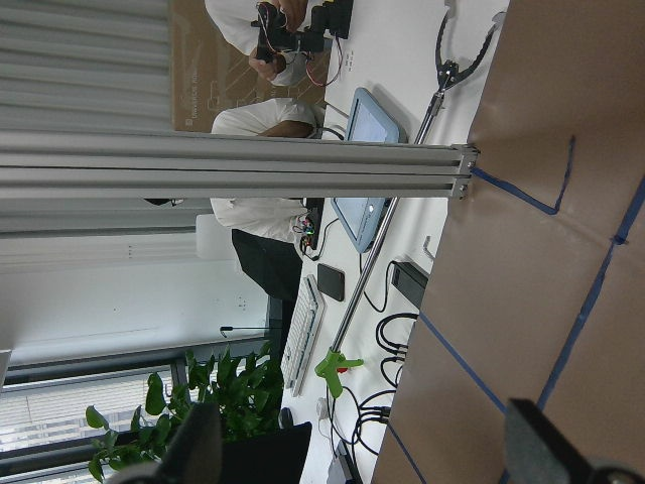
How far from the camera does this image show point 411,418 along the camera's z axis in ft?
2.51

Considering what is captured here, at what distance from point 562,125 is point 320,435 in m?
1.12

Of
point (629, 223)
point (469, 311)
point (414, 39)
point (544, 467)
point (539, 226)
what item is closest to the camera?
point (544, 467)

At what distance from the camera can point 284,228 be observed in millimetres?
1726

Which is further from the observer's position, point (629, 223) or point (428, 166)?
point (428, 166)

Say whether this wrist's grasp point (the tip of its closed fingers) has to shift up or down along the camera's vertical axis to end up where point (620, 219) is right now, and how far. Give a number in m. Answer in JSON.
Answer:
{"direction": "up", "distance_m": 0.078}

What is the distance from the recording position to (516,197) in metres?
0.54

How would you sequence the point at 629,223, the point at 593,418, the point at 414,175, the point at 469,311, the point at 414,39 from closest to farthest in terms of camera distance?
the point at 629,223, the point at 593,418, the point at 414,175, the point at 469,311, the point at 414,39

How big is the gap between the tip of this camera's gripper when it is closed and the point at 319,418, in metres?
1.24

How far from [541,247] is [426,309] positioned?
0.24 meters

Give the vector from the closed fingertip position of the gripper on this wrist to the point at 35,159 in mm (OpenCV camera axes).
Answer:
(-268, -131, 255)

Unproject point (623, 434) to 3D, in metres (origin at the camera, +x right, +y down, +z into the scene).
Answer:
(0.276, 0.178, 0.430)

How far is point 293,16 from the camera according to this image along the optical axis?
124.4 centimetres

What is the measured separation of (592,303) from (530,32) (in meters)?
0.29

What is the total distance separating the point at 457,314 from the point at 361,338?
1.508 feet

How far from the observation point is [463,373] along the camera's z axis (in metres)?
0.64

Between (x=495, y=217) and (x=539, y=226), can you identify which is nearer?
(x=539, y=226)

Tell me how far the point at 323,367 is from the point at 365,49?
69.9cm

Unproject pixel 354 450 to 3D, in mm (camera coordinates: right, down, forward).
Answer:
(69, 489, 1100)

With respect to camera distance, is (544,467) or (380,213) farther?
(380,213)

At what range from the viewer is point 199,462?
0.12m

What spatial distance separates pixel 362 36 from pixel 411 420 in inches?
30.97

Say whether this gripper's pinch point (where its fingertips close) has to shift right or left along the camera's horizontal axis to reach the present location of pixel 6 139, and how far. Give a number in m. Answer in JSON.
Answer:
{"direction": "left", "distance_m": 0.288}

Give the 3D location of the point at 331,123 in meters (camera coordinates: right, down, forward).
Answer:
(0.016, -0.304, 1.201)

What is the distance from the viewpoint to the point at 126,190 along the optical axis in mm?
453

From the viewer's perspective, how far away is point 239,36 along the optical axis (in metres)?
1.43

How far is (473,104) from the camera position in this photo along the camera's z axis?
27.89 inches
